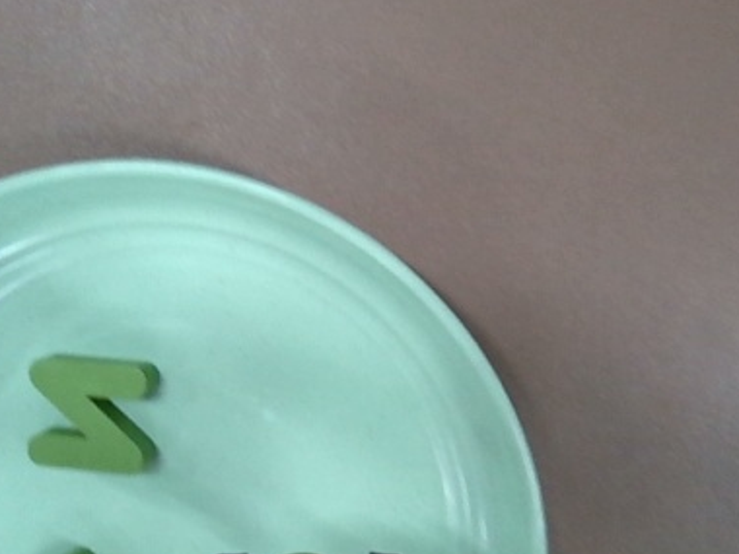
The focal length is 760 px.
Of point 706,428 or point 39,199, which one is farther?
point 706,428

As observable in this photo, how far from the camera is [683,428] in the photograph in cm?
20.3

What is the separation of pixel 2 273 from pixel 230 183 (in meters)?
0.069

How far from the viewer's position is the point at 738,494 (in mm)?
204

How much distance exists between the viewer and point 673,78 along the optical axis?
0.645 feet

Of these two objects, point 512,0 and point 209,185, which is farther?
point 512,0

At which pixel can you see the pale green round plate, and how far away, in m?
(366, 352), 0.195 m

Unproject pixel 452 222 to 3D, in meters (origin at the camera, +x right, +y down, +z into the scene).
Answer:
(0.021, -0.014, 0.200)

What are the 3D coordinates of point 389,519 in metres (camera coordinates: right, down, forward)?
(0.006, 0.066, 0.200)

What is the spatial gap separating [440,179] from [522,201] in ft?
0.072

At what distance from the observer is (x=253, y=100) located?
19.9 centimetres

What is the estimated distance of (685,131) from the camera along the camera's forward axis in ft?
0.648

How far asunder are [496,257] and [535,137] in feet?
0.106

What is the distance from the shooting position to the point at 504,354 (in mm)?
202

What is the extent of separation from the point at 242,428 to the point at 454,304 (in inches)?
2.59

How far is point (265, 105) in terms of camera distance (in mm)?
199

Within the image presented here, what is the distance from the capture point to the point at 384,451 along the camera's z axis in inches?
7.79
